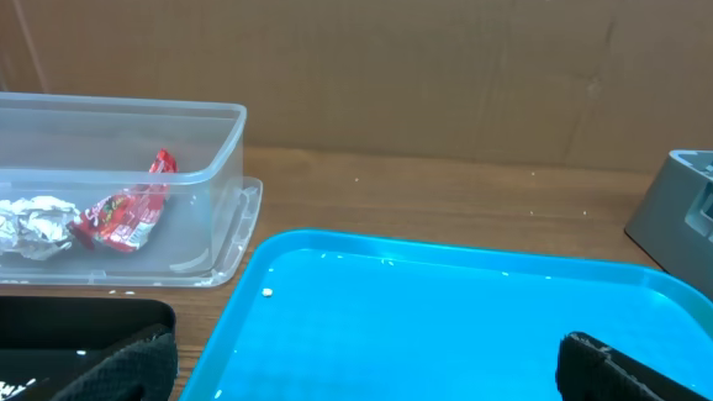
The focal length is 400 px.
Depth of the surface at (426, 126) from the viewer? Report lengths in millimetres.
596 millimetres
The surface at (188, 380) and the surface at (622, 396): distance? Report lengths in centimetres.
26.9 centimetres
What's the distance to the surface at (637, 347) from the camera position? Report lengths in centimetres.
31.2 centimetres
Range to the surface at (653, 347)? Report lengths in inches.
12.3 inches
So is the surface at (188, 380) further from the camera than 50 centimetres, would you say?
no
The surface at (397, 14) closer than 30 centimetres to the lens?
no
